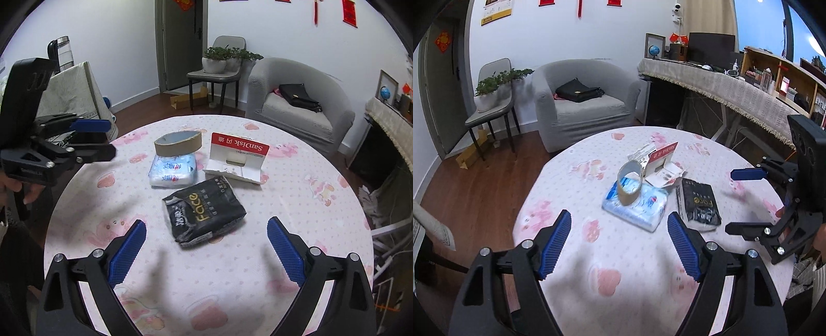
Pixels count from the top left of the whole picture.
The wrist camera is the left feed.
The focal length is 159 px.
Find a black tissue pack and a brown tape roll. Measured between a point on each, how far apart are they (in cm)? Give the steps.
Black tissue pack: at (204, 211), depth ~ 14.7 cm
Brown tape roll: at (178, 143), depth ~ 19.6 cm
Gap in the image plane ~ 8.0 cm
Depth gap = 19.6 - 14.7 = 4.9 cm
Straight-line distance = sqrt(gap in the image plane**2 + depth gap**2) = sqrt(8.0**2 + 4.9**2) = 9.4 cm
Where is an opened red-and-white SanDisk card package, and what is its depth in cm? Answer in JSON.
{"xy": [237, 158], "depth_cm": 21.3}
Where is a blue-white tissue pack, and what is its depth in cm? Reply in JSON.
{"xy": [174, 169], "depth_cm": 19.1}
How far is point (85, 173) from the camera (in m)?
0.21
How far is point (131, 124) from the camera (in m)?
1.43
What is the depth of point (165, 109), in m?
1.64
